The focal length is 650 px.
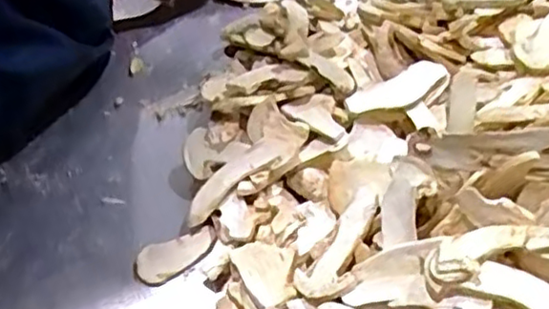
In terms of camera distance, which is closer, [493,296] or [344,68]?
[493,296]

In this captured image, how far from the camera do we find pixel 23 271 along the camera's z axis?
413 mm

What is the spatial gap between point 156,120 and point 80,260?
122 millimetres

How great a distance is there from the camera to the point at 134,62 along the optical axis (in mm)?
511

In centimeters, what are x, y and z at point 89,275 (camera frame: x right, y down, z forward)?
(-11.9, 7.7, 41.0)

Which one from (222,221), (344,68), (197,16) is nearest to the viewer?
(222,221)

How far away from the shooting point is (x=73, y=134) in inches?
18.93

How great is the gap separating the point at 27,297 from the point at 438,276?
0.826 ft

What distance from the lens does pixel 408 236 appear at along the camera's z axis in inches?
14.52

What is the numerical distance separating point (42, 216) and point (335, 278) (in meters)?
0.208

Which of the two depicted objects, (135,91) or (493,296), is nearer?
(493,296)

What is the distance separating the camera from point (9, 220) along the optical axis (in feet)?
1.433

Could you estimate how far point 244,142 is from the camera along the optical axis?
1.454 ft

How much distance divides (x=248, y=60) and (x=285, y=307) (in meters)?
0.208

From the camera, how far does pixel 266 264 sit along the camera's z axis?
1.268 ft

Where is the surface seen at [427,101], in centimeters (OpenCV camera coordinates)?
(10.4, -3.6, 45.7)

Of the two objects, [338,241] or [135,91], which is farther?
[135,91]

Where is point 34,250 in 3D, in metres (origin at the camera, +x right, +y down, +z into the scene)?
(-0.158, 0.063, 0.419)

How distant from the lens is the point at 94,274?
1.348 feet

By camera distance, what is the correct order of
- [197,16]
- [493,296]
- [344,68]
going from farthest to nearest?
[197,16] → [344,68] → [493,296]

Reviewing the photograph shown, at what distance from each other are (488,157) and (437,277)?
7.3 centimetres

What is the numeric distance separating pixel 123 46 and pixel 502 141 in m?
0.304

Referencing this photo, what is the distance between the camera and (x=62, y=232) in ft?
1.402
